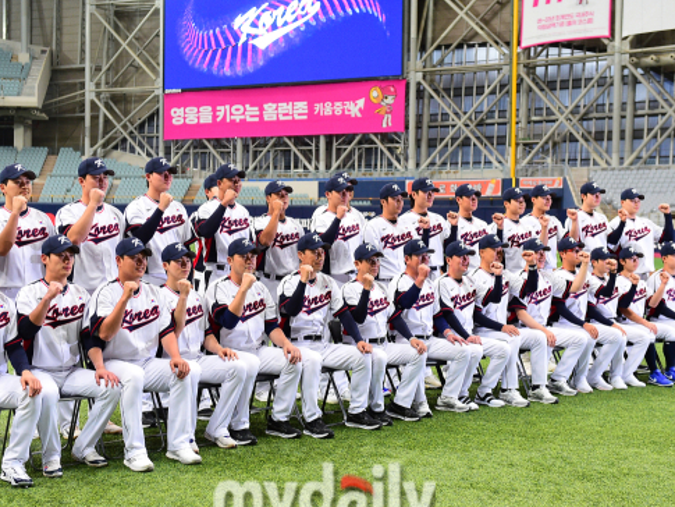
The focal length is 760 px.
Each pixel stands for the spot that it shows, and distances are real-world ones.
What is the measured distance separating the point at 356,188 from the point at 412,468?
1036 inches

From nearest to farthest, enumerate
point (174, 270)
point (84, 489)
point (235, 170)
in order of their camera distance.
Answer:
point (84, 489) < point (174, 270) < point (235, 170)

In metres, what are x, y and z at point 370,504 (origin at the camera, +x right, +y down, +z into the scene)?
(0.21, 1.54, 4.66)

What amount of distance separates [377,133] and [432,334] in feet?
86.6

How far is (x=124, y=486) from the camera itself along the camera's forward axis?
485 cm

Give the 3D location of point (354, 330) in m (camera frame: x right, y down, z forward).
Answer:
(0.15, 0.68, 6.68)

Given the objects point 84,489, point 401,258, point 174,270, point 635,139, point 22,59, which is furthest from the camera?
point 22,59

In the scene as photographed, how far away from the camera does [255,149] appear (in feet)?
116

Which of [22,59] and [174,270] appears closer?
[174,270]

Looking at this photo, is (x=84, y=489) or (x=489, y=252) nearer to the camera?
(x=84, y=489)

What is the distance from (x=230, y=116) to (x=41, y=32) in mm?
13723

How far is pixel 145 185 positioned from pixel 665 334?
28369 mm

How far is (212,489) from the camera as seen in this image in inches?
191

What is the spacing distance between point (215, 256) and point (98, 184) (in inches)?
59.9

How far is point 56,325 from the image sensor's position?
5.26 meters

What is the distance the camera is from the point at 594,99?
3112 centimetres

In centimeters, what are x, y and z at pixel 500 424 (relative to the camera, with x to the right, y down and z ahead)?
(144, 151, 672)

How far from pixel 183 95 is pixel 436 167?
11.8 metres

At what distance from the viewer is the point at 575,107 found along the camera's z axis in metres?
31.9

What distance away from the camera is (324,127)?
32.4 m

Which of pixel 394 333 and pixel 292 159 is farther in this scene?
pixel 292 159

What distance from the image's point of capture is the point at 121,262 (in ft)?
17.8

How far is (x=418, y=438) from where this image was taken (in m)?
6.22
